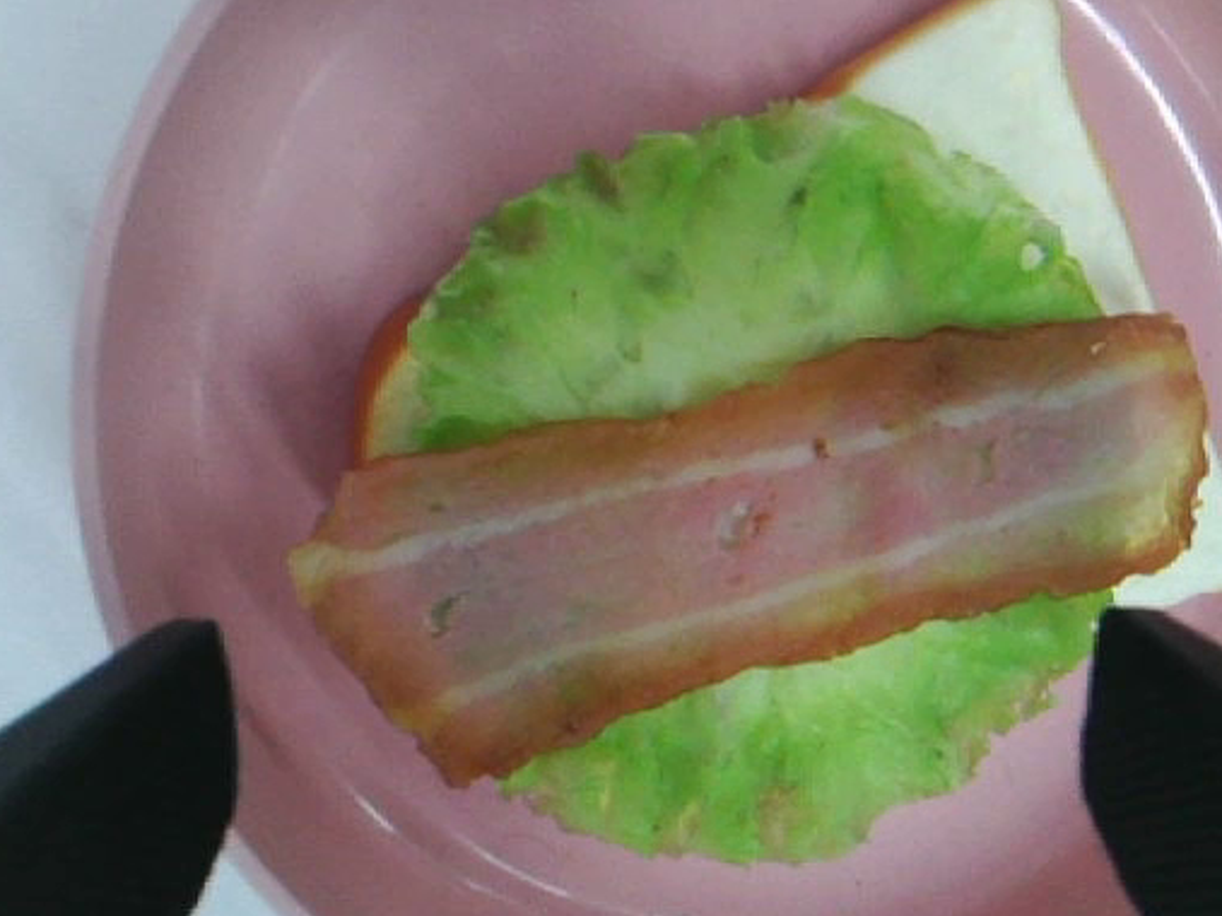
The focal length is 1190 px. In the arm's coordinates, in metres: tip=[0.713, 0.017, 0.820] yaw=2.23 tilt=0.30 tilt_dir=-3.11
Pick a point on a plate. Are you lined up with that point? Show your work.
Plate: pixel (435, 27)
Going straight down, the gripper lands at: (588, 568)
Offset right in the image ~ -0.021 m
Offset up in the image ~ 0.078 m
Image right, in the arm's axes = (cos(yaw), sin(yaw)) = (cos(2.23), sin(2.23)) = (-0.612, 0.790)
Image up, in the arm's axes = (-sin(yaw), cos(yaw)) = (-0.790, -0.612)
Move = offset right * image right + offset up * image up = -0.021 * (-0.612, 0.790) + 0.078 * (-0.790, -0.612) = (-0.049, -0.064) m
Goal = tip + move = (0.713, 0.017) + (-0.049, -0.064) = (0.664, -0.047) m
Length of the move = sqrt((-0.049)**2 + (-0.064)**2) = 0.081 m
Lined up (within 0.02 m)? 0.081 >= 0.02, so no
